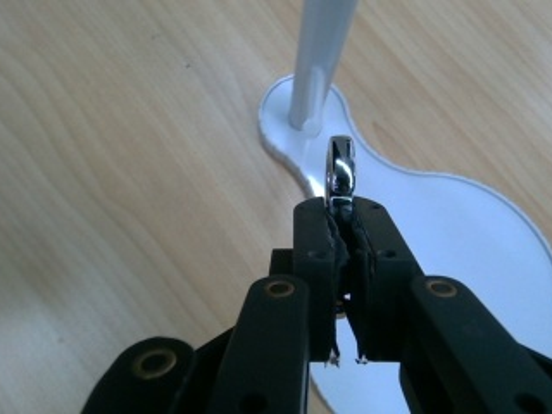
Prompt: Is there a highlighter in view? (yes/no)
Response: no

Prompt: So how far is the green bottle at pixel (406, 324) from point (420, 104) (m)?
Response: not in view

